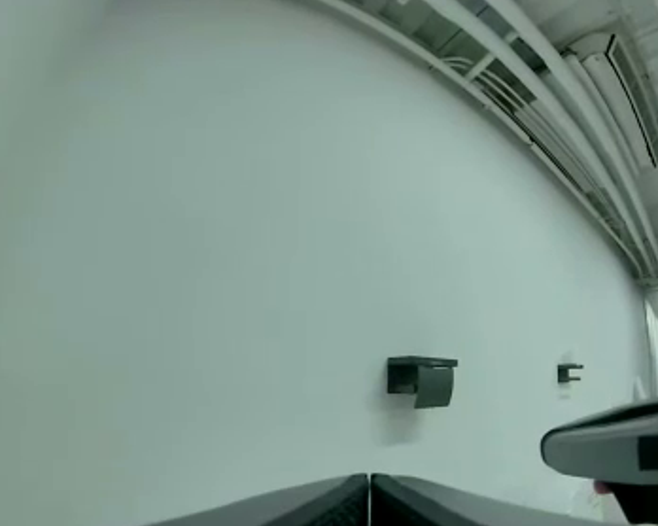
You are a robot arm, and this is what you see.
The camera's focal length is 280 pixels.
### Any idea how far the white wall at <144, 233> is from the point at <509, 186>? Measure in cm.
About 158.2cm, straight-line.

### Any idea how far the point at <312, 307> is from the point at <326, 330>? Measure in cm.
About 6.4cm, straight-line.

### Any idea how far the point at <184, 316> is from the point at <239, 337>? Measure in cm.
About 12.1cm, straight-line.

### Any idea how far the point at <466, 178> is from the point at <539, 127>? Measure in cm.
About 104.7cm, straight-line.

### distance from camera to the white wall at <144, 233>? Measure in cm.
Somewhere near 58.0cm.

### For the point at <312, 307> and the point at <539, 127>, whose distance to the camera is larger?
It's the point at <539, 127>.

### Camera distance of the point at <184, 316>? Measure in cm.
That's 55.7cm.

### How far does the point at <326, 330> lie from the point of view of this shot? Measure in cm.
Approximately 67.5cm.

